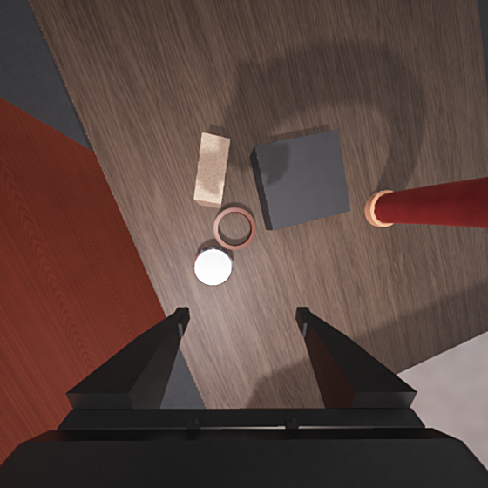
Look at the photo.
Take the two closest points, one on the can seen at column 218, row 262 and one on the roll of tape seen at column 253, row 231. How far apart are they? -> approximately 6 mm
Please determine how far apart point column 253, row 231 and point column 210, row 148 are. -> approximately 181 mm
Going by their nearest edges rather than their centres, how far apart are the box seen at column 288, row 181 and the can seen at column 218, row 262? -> approximately 105 mm
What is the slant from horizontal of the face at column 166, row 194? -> approximately 0°
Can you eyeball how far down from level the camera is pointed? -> approximately 80°
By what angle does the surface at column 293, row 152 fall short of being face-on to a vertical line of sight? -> approximately 0°
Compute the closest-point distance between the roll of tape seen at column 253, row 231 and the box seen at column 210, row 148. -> approximately 9 mm
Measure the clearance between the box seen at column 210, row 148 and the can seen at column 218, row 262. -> approximately 87 mm
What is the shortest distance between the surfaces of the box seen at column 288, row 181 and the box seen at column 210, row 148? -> approximately 49 mm
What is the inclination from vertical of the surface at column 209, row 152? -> approximately 90°
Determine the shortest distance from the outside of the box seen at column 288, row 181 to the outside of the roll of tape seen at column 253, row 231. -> approximately 27 mm
